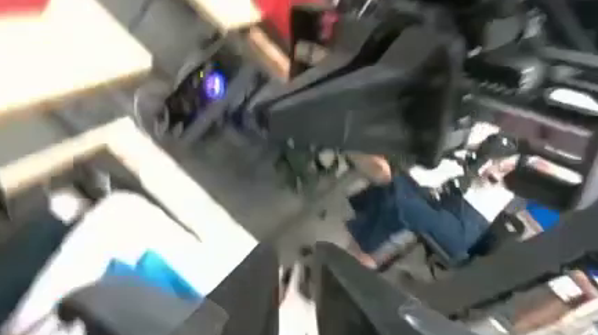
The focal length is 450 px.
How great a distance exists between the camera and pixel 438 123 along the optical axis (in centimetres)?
21.5

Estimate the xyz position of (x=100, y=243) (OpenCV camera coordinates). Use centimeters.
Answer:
(-13.5, 5.2, 29.0)

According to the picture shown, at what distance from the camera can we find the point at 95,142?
20.70 inches

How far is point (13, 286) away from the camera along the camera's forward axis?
0.287 m

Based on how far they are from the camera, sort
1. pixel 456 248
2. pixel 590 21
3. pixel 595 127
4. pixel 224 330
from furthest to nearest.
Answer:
1. pixel 456 248
2. pixel 590 21
3. pixel 595 127
4. pixel 224 330

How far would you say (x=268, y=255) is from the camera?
95mm

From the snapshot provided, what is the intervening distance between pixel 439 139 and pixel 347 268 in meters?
0.142

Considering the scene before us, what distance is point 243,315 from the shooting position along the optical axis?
0.068m

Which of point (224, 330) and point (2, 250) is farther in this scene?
point (2, 250)

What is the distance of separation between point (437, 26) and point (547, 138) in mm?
71

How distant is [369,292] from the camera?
7.8 centimetres

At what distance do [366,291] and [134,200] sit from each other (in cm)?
30.2

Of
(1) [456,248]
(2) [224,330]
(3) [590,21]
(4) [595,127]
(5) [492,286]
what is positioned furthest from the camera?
(1) [456,248]

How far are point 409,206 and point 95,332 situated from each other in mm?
2172

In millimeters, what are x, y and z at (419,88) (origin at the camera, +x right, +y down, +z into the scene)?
(54, -36, 211)

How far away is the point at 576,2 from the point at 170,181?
0.483 m

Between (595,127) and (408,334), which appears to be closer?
(408,334)

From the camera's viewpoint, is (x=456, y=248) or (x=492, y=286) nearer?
(x=492, y=286)

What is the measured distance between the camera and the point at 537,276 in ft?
1.610

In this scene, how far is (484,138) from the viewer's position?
0.699 ft

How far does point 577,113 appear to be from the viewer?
7.43 inches

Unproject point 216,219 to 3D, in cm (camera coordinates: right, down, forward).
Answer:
(-11.7, 7.4, 61.5)

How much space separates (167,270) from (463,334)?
0.276 metres
